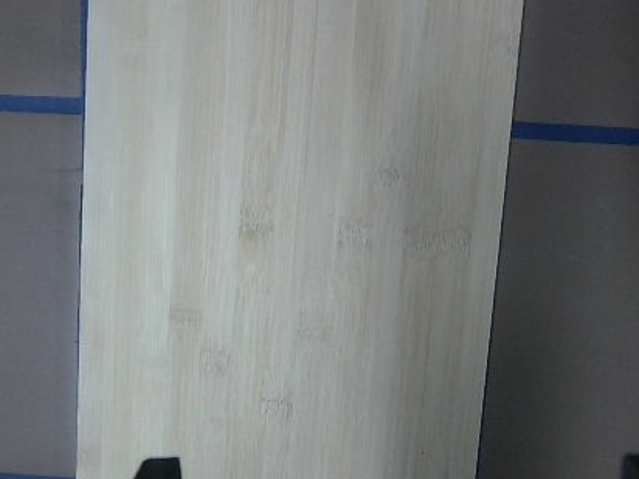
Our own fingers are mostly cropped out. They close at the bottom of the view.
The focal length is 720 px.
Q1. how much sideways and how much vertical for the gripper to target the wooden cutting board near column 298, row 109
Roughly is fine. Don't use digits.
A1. four centimetres to the left, nine centimetres up

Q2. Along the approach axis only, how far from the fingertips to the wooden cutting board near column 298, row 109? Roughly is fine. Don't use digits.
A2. twenty-six centimetres

